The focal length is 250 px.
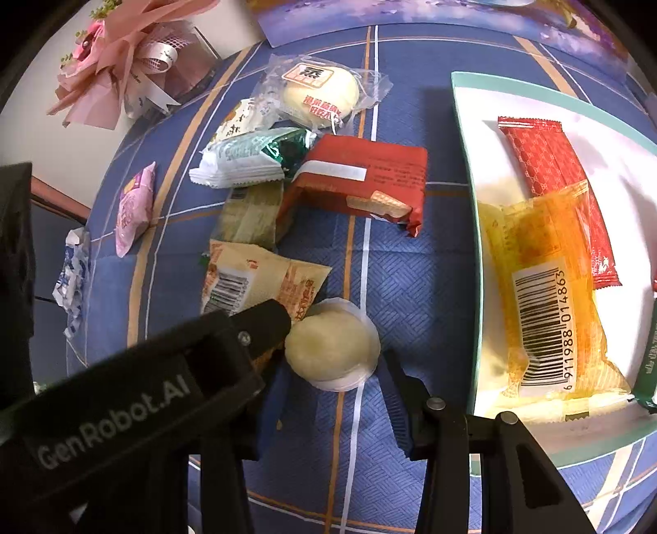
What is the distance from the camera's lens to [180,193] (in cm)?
20.5

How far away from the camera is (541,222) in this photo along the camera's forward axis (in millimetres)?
68

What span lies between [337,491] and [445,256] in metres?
0.144

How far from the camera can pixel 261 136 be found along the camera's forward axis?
0.121 m

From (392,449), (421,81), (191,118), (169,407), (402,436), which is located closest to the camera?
(169,407)

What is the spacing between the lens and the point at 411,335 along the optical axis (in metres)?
0.118

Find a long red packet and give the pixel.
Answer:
(550,164)

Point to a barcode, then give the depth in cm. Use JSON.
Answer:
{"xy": [546, 296], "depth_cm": 6.3}

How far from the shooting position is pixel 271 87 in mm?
140

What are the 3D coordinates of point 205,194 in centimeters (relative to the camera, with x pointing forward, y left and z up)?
(18.9, 11.1, 8.2)

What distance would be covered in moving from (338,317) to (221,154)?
0.382 ft

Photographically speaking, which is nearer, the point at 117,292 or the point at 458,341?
the point at 458,341

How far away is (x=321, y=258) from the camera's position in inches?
5.56

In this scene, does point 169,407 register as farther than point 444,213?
No

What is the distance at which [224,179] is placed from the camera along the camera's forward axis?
129 mm

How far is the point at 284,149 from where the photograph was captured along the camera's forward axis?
0.414 feet

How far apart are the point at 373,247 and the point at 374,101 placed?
113 mm

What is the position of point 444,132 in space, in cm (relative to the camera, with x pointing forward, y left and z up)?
(13.2, -7.4, 10.4)
